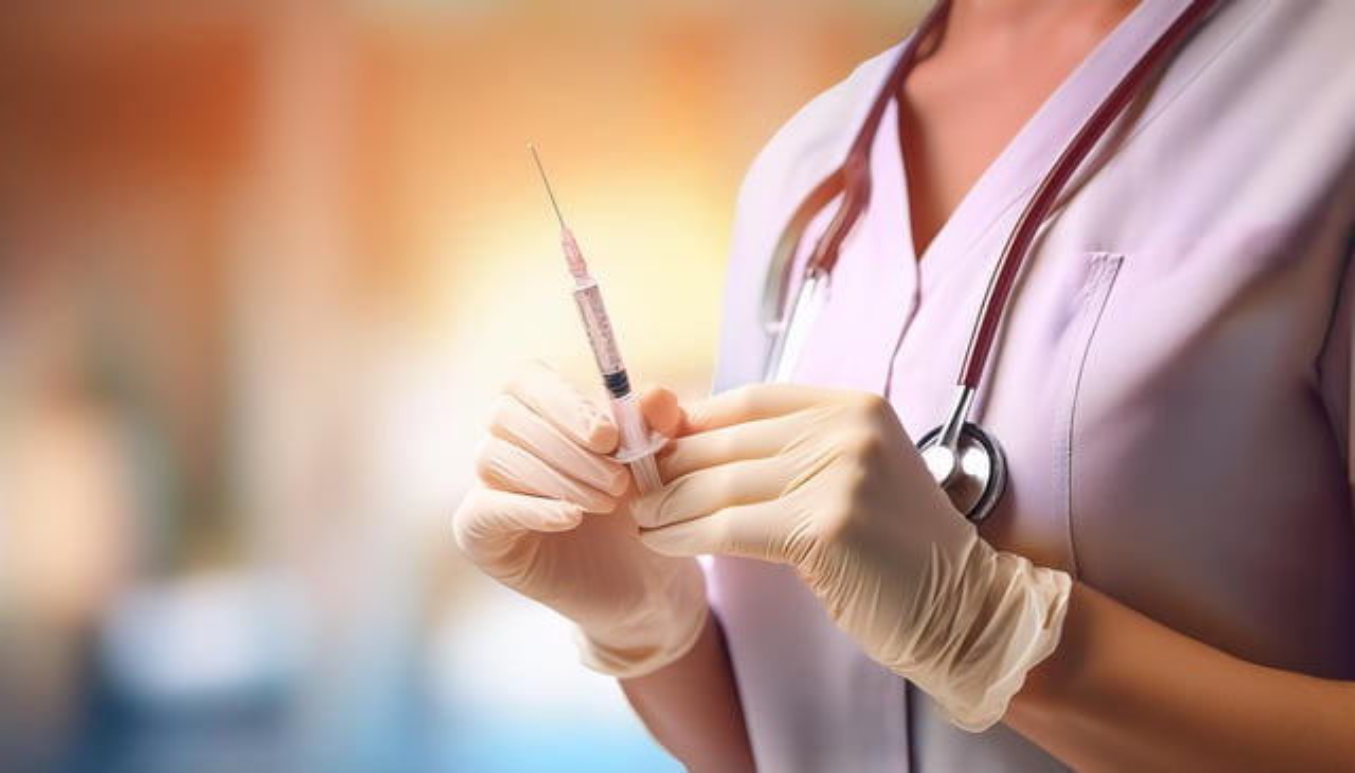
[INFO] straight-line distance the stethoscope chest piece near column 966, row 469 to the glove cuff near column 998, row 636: 82 mm
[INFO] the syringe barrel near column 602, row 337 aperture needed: 12 mm
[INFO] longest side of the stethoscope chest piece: 46 mm
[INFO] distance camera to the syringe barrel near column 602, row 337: 914 mm
